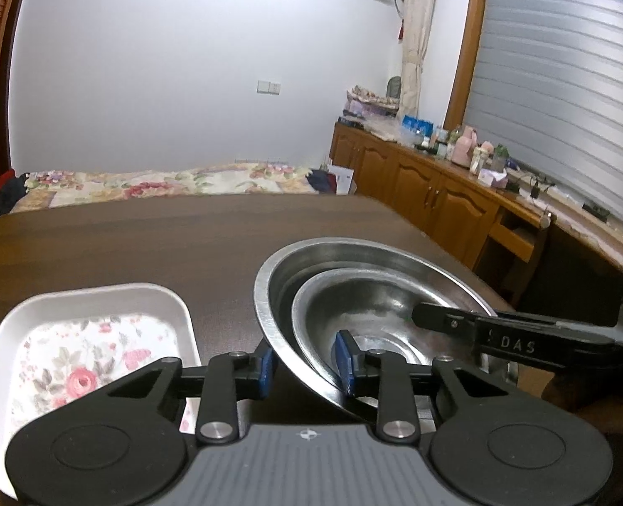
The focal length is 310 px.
> I'd like the distance from the camera to the small bowl seen at column 374, row 308.
1: 469mm
2: 321mm
3: 685mm
4: 220mm
4: 220mm
> What's the as-the-crow-flies distance from the small bowl seen at column 374, row 308 to the large bowl seen at column 308, row 262?
1: 216mm
2: 32mm
3: 114mm
4: 61mm
4: 61mm
> What's the z-distance of the spot at pixel column 490, row 326 from the camera?
1: 80mm
2: 150mm
3: 281mm
2: 150mm
> Please verify whether the lens is less than 90mm from the floral white dish seen at column 87, row 353.
1: No
2: Yes
1: No
> i need the depth for the spot at pixel column 215, row 336
1: 118mm
2: 63mm
3: 221mm
4: 415mm
3: 221mm
> distance the floral white dish seen at column 87, row 353 and the spot at pixel column 309, row 33
1: 2394mm
2: 4895mm
3: 10009mm
4: 20468mm
1: 2394mm
> Let me know the depth of the large bowl seen at column 308, row 262.
1: 99mm
2: 205mm
2: 205mm
